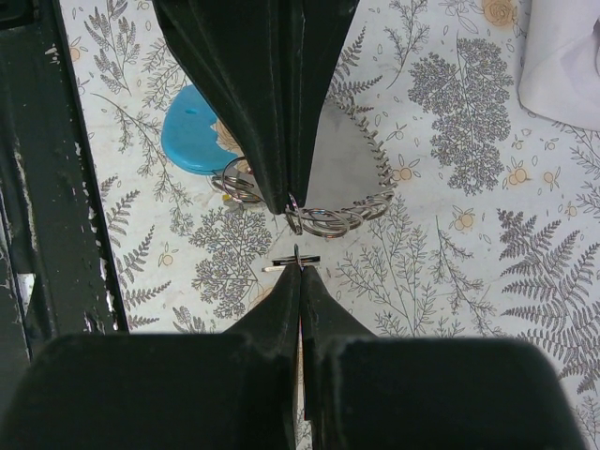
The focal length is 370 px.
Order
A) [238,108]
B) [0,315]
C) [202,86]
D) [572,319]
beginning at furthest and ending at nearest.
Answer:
[572,319] → [0,315] → [202,86] → [238,108]

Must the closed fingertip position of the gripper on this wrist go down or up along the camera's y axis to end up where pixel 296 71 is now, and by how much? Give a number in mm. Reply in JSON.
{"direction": "up", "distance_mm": 62}

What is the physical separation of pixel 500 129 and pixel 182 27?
271 millimetres

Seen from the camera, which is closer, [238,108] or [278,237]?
[238,108]

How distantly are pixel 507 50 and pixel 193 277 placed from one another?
31.2 centimetres

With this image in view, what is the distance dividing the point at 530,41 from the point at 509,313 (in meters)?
0.214

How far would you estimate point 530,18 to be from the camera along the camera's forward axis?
30.5 centimetres

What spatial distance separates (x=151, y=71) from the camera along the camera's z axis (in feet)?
0.917

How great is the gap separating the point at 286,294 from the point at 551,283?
271mm

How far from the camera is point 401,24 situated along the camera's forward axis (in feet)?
0.973

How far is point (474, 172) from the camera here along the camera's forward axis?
0.954 ft

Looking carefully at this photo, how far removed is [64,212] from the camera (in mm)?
266

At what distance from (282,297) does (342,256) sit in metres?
0.176

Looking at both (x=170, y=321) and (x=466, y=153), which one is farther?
(x=466, y=153)

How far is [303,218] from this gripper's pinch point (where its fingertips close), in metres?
0.023

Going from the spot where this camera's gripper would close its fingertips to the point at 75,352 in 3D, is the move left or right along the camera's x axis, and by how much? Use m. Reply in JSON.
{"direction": "left", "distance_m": 0.020}

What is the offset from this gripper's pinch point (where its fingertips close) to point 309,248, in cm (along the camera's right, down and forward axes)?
(0.6, -0.4, 12.7)

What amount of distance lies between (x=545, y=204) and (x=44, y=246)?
0.385 metres

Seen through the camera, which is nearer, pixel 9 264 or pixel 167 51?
pixel 9 264

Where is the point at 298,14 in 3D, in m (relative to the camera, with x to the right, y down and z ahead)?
(-0.001, -0.052, 0.088)

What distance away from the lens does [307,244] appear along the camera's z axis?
276 mm

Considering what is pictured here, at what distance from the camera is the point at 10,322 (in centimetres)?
25.3

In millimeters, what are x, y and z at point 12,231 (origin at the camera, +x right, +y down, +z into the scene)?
(-210, 1, 261)

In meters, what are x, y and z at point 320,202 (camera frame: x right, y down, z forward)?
(0.007, -0.012, 0.162)

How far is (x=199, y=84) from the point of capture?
0.134 m

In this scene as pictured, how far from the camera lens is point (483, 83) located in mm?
297

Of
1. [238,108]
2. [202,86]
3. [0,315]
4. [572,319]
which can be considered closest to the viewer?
[238,108]
